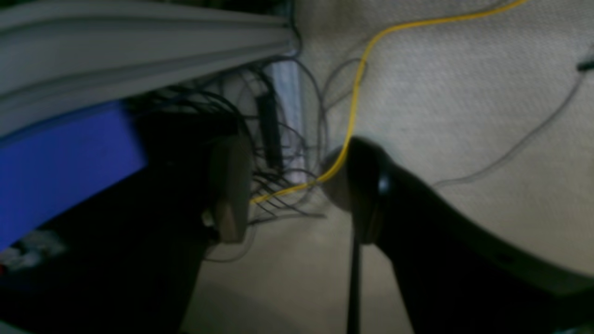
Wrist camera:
between the point at (107, 143) and the point at (130, 60) which is further from camera
Answer in a sentence.

Out of the point at (107, 143) and the point at (130, 60), the one further from the camera is the point at (130, 60).

Can you measure the point at (376, 48) to the point at (462, 156)? Answer in a sentence.

Going straight from the point at (376, 48) to the point at (462, 156) covers 0.361m.

does the camera sit more than 2m from the point at (462, 156)

Nope.

Does the point at (376, 48) lie farther from the camera than the point at (68, 109)?

Yep.

How far away does the point at (386, 114) sit from the point where this was shot? Tell me briefly.

From the lens, the point at (386, 114) is about 0.669m away.

Range to the point at (364, 81)? Use a full sentence.

The distance from the camera to the point at (364, 81) comes out to 0.645m.

